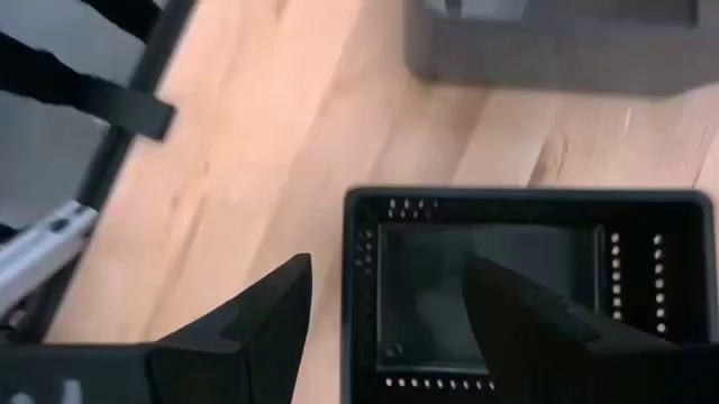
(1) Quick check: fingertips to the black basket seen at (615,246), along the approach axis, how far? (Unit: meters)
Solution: Roughly 0.088 m.
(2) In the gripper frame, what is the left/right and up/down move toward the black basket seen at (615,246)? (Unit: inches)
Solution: Right: 5.3 in, down: 1.5 in.
